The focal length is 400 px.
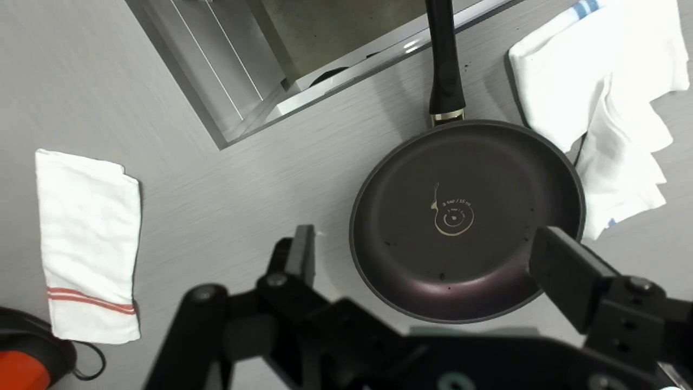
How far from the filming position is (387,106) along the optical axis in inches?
21.29

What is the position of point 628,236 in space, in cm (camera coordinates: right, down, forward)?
(42.3, 6.1, 59.8)

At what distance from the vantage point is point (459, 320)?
2.011 feet

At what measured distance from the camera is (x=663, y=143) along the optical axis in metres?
0.54

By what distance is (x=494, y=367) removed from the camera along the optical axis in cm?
8.7

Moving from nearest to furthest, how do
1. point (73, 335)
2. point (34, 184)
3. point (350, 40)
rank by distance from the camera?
point (34, 184) → point (73, 335) → point (350, 40)

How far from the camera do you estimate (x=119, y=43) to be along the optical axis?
51.4cm

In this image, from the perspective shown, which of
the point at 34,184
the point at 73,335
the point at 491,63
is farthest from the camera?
the point at 73,335

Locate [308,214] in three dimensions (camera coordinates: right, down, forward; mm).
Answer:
(-59, 28, 606)

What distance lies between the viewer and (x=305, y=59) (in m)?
1.46

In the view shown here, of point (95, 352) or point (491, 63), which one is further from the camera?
point (95, 352)

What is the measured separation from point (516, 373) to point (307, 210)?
528 millimetres

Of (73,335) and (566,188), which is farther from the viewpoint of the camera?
(73,335)

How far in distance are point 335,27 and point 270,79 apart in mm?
413

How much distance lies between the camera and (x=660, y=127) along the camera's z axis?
1.728 feet

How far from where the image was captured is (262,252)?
2.086 ft

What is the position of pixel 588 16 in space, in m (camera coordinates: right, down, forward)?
(0.288, -0.214, 0.474)

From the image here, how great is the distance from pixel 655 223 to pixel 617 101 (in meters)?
0.21

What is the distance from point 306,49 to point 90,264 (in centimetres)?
106.4

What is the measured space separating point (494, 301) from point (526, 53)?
365mm

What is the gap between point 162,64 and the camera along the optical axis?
1.713 feet

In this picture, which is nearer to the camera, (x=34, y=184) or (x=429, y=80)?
(x=429, y=80)

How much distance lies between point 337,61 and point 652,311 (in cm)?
138.0
